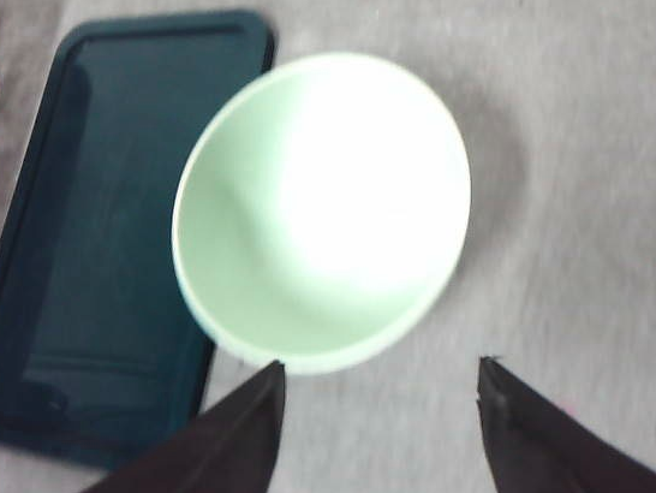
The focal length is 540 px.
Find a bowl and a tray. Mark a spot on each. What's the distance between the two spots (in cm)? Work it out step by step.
Bowl: pixel (322, 212), depth: about 29.3 cm
Tray: pixel (106, 225), depth: about 32.4 cm
Gap across the image: about 13.1 cm
Depth gap = 32.4 - 29.3 = 3.1 cm
Distance = sqrt(gap across the image^2 + depth gap^2) = sqrt(13.1^2 + 3.1^2) = 13.5 cm
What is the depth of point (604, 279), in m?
0.242
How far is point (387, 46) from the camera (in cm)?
30.7
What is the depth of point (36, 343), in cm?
31.5
